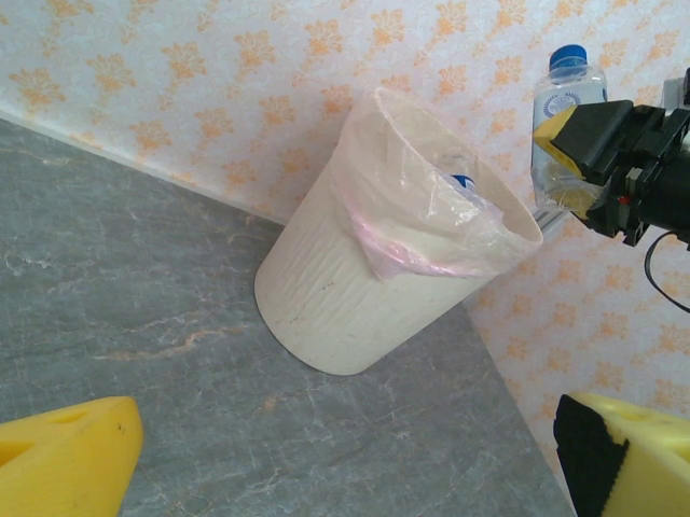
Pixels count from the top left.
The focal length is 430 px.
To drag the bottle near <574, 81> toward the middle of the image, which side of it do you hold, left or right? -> Left
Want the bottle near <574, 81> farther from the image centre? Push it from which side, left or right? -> Left
